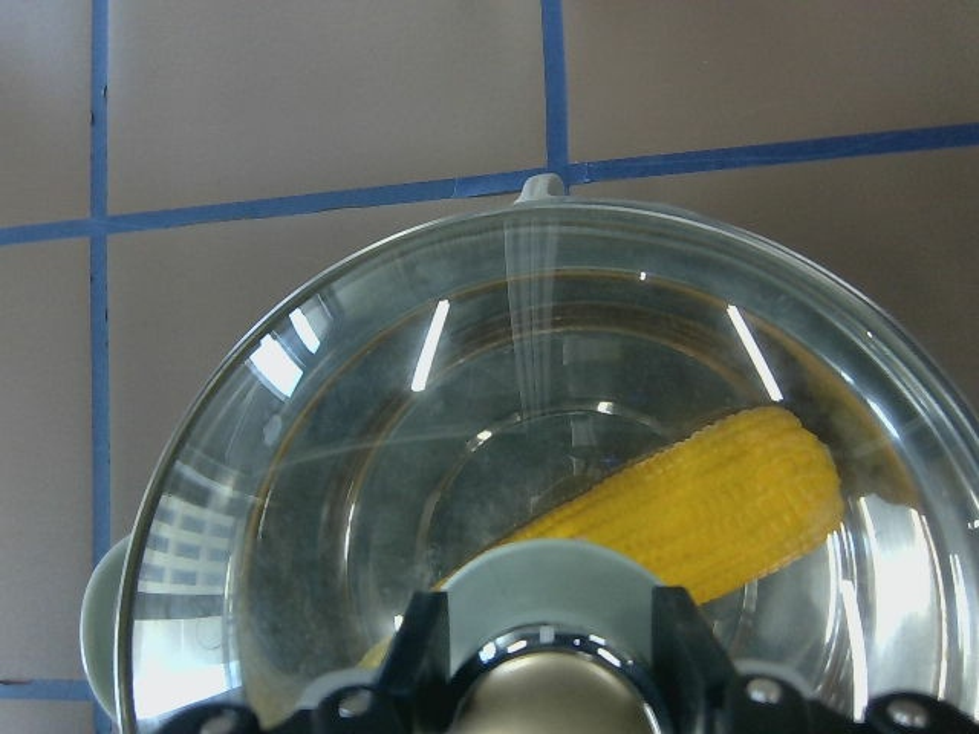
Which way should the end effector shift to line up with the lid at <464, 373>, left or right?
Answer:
left
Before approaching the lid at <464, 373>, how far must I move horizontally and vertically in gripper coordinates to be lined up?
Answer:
left 2.4 centimetres, up 4.5 centimetres
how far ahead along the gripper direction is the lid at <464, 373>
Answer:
11.7 centimetres
